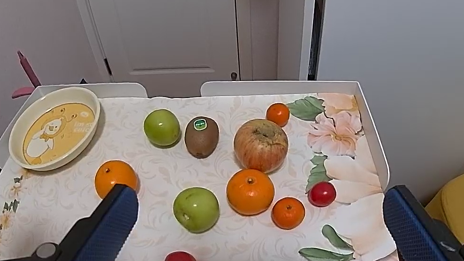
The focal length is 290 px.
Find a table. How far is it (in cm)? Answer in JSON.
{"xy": [345, 161], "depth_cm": 39.6}
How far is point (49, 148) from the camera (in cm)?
40.3
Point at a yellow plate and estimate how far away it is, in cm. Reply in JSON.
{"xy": [55, 130], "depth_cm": 43.5}
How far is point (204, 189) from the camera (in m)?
0.319
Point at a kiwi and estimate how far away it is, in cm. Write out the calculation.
Pixel: (202, 136)
Edge pixels: (201, 116), (201, 158)
Size in the image = 158 − 116 = 42 px
Real size ≈ 6.1 cm
Depth = focal length × real size ÷ size in the image = 290 × 6.1 ÷ 42 = 42.1 cm
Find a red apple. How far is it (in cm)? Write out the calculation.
Pixel: (261, 145)
Edge pixels: (234, 139), (287, 151)
Size in the image = √((287 − 234)² + (151 − 139)²) = 54 px
Real size ≈ 6.9 cm
Depth = focal length × real size ÷ size in the image = 290 × 6.9 ÷ 54 = 37.1 cm
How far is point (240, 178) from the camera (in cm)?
33.3
